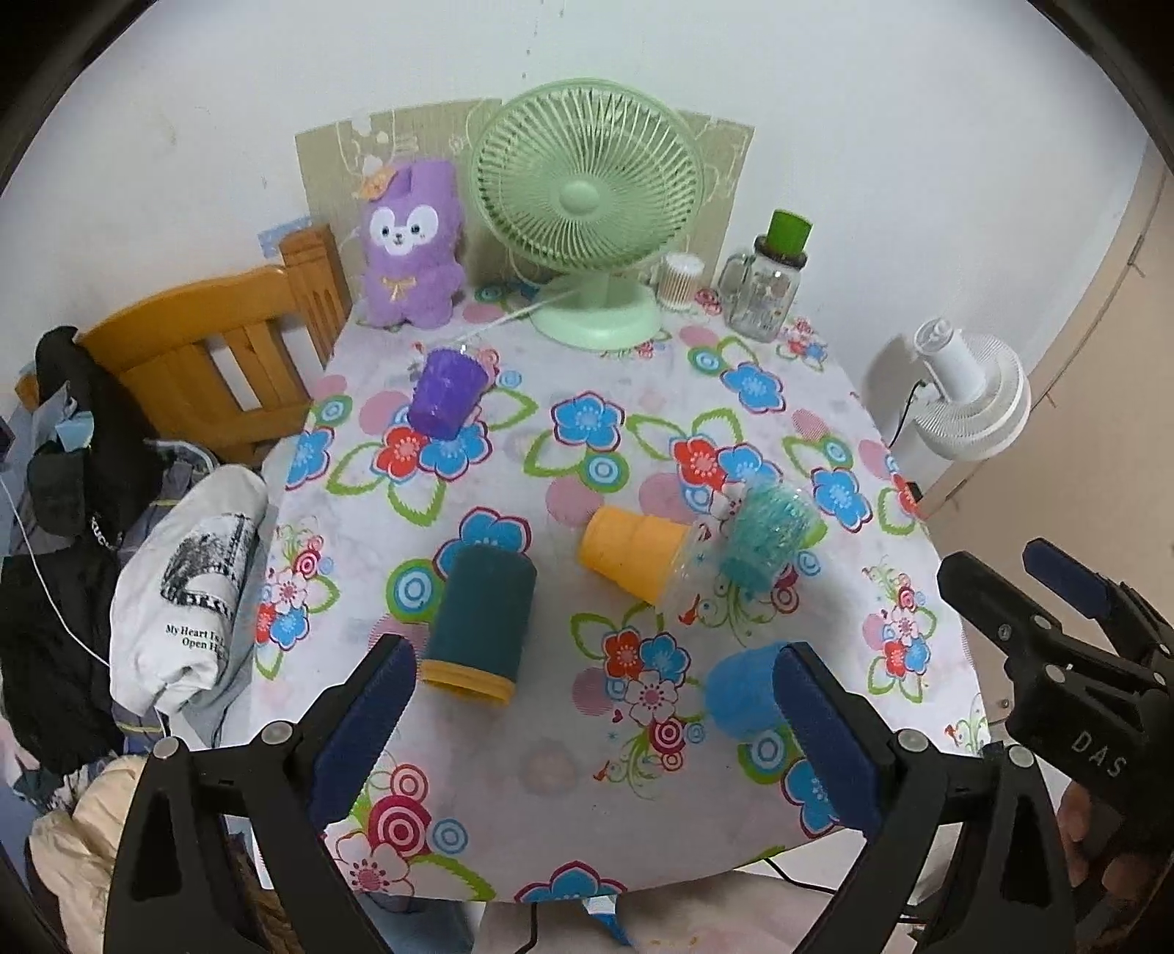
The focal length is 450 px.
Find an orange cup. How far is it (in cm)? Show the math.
Location: (633, 552)
Opposite edges: (584, 530), (675, 567)
Size in pixels = sqrt((675 - 584)^2 + (567 - 530)^2) = 98 px
Real size: about 7.4 cm
Distance from the camera = focal length * real size / size in pixels = 450 * 7.4 / 98 = 34.0 cm
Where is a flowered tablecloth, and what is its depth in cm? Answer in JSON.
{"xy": [587, 456], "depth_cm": 43.8}
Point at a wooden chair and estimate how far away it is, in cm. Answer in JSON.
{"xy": [260, 357], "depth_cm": 56.5}
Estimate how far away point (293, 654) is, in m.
0.307
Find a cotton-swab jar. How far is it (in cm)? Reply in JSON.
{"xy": [680, 279], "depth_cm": 55.1}
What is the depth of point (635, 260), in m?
0.408
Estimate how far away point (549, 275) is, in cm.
57.9
